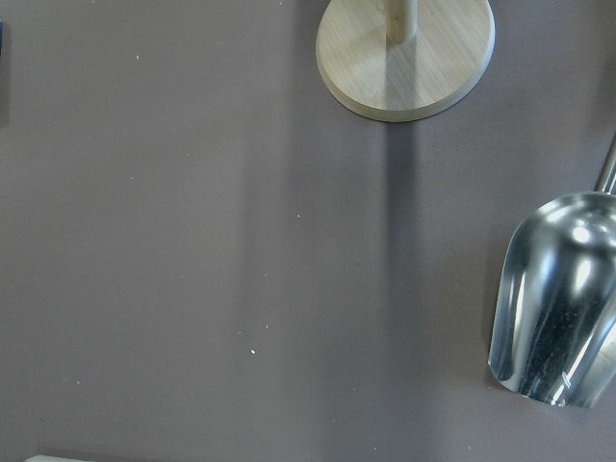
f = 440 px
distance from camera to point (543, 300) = 12.0 in
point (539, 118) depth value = 13.9 in
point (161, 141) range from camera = 16.8 in
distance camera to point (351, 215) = 14.6 in
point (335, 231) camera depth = 14.6 in
